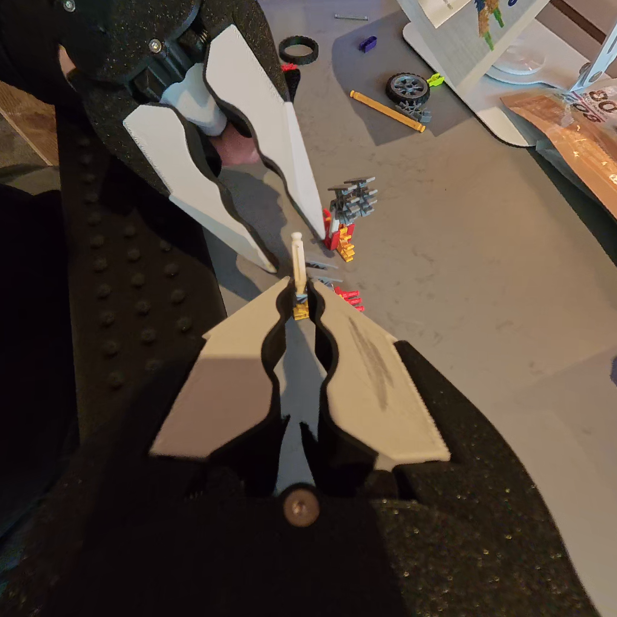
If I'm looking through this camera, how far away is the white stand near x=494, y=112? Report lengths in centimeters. About 31.3 cm from the camera.
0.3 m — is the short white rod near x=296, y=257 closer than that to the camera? Yes
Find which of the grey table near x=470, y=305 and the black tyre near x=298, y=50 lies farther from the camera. The more distant is the black tyre.
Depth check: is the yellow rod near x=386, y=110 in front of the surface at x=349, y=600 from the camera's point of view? No
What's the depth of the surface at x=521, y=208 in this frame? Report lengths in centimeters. Roughly 26.9 cm from the viewpoint.
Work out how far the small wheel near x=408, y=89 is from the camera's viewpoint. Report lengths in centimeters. I'd estimate 32.3 cm.
